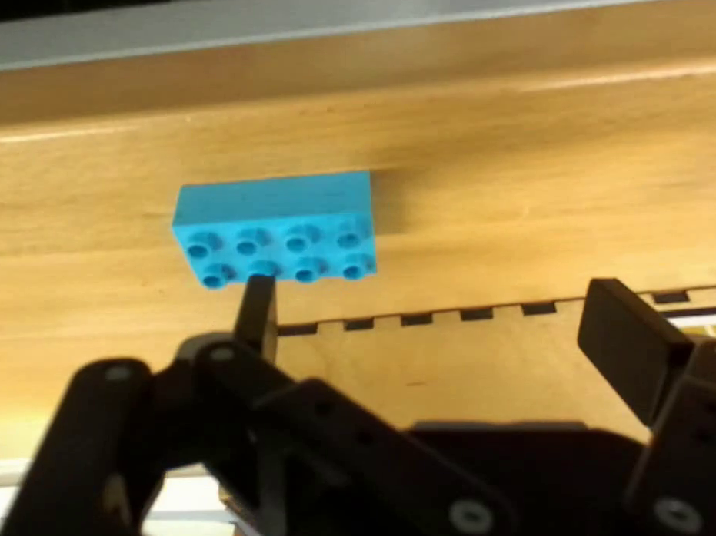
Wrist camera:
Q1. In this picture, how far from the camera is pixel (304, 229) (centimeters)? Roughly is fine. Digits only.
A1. 18

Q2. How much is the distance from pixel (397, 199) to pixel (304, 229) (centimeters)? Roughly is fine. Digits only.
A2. 4

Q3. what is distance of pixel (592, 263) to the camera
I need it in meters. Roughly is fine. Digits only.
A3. 0.24

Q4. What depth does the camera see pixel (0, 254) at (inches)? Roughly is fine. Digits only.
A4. 9

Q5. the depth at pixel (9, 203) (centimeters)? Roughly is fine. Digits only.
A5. 20

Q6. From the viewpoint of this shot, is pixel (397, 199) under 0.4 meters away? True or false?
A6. True

